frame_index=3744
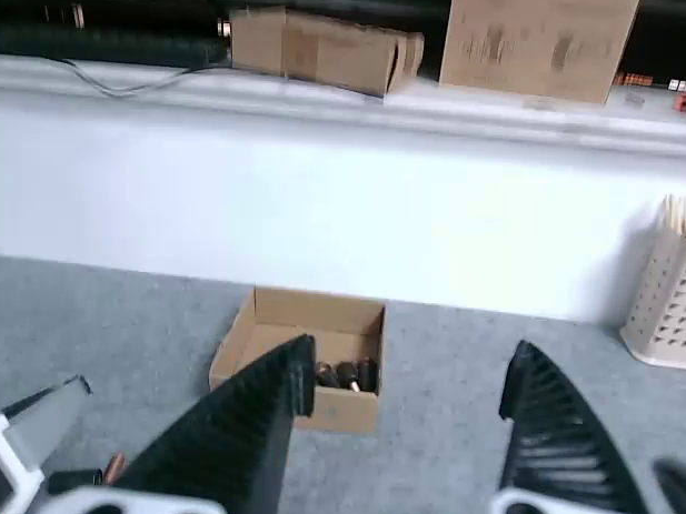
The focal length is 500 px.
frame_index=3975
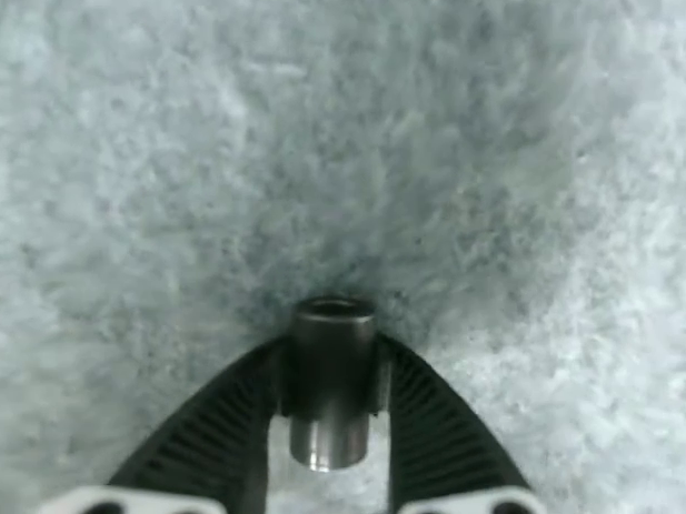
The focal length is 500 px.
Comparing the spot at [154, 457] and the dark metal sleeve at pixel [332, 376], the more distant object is the dark metal sleeve at pixel [332, 376].
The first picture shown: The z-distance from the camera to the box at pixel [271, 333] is 58.1 centimetres.
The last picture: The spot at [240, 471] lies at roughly 8.6 centimetres from the camera.
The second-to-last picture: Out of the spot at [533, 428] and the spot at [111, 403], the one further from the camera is the spot at [111, 403].
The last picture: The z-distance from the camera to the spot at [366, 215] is 13.8 centimetres.
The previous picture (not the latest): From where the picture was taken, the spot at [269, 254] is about 65.1 centimetres away.
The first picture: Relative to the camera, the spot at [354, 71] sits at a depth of 50.1 centimetres.
